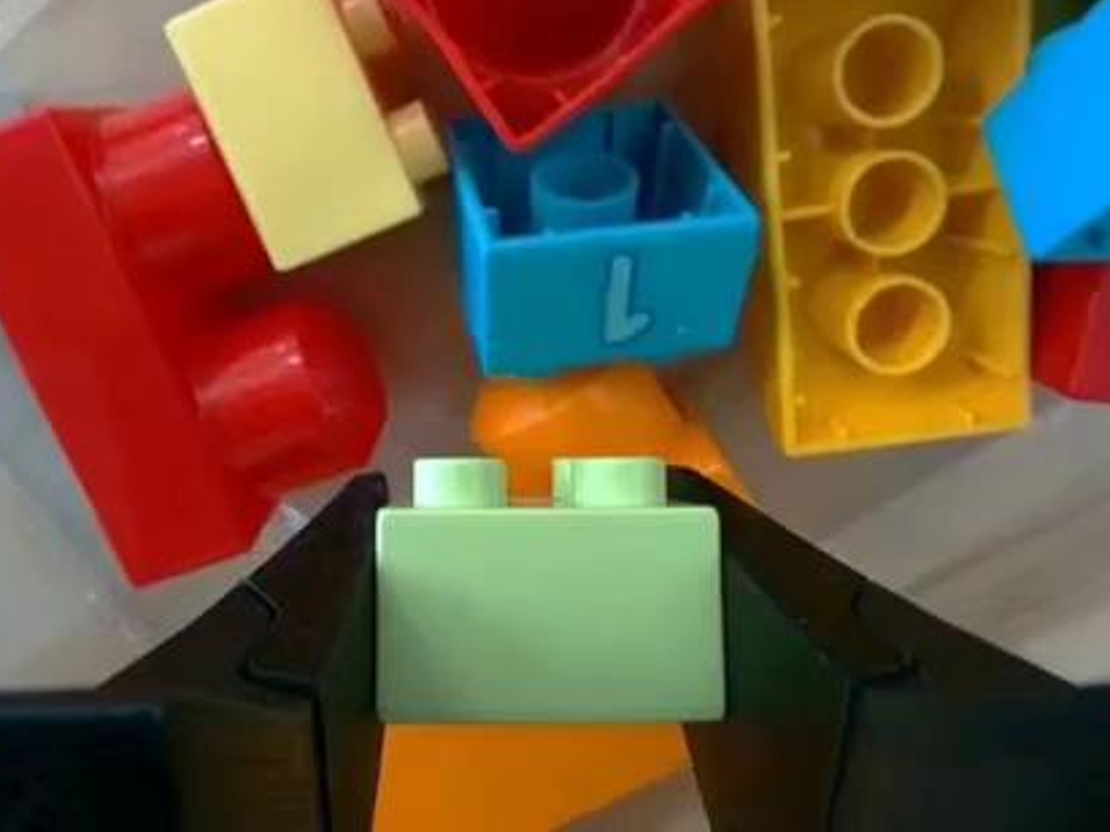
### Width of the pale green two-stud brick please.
approximately 0.019 m

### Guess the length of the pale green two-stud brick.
approximately 0.031 m

